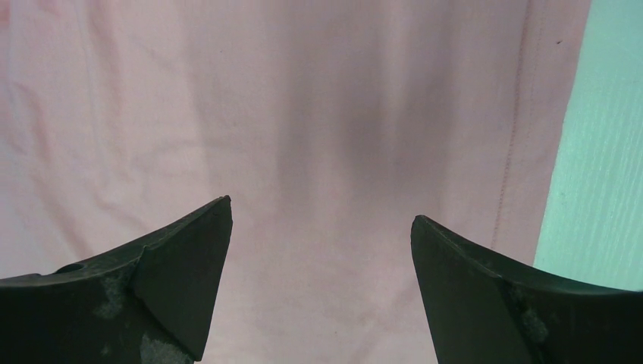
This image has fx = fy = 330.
> how far to the wrinkled pink cloth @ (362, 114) from the fingertips
In centimetres, please.
7.0
